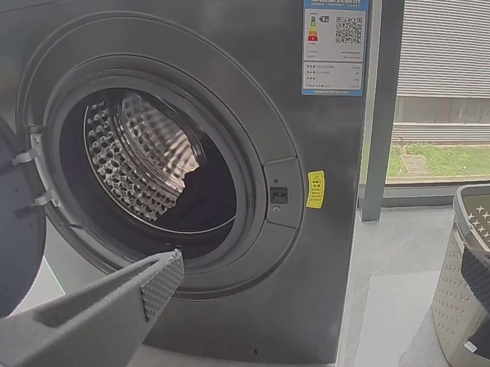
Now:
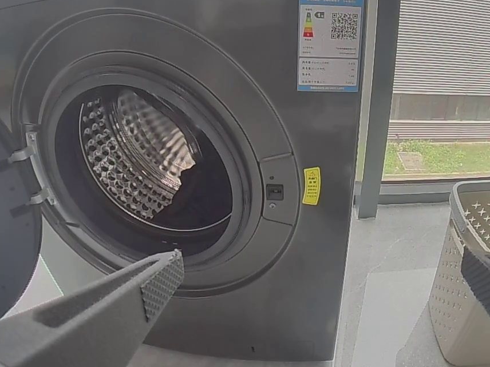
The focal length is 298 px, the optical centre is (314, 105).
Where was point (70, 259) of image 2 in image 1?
[73, 260]
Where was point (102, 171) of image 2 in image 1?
[106, 173]
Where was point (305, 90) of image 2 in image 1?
[310, 93]
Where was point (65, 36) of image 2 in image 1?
[70, 39]
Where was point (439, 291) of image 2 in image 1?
[442, 294]
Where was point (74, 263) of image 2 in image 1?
[78, 265]
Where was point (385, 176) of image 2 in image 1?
[389, 179]
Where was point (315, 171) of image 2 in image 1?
[319, 175]
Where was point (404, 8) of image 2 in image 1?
[409, 12]
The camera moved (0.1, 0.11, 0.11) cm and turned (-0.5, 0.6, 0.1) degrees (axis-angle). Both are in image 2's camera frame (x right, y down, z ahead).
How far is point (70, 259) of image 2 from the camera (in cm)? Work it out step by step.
Match in image 1: (73, 260)
Lens distortion: too large to triangulate
Depth ≈ 41.6 cm
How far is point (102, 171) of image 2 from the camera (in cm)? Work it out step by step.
Match in image 1: (106, 173)
Lens distortion: too large to triangulate
Depth ≈ 47.5 cm
